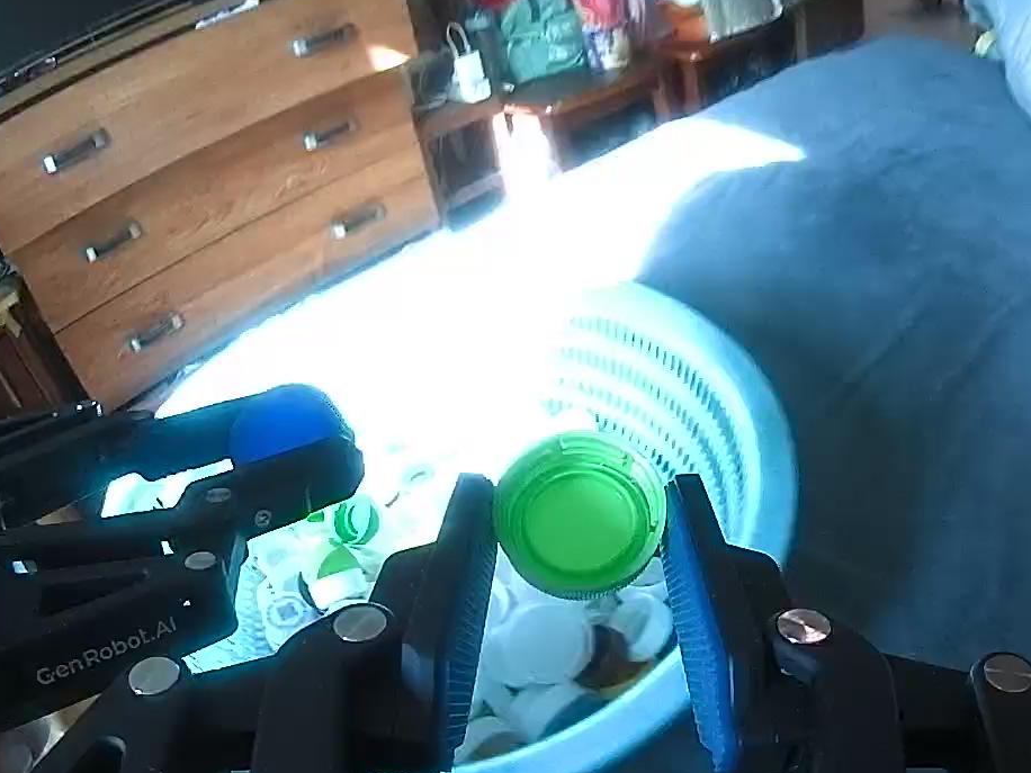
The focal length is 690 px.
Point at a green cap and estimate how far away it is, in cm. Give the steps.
Location: (579, 524)
Edges: (510, 464), (646, 566)
Size in the image = sqrt((646 - 510)^2 + (566 - 464)^2) = 170 px
Real size: about 2.9 cm
Depth = focal length * real size / size in the image = 690 * 2.9 / 170 = 11.8 cm
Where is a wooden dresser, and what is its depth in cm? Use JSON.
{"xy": [200, 165], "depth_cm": 99.5}
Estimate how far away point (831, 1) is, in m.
2.40
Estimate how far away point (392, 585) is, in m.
0.09
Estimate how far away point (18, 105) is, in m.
0.76
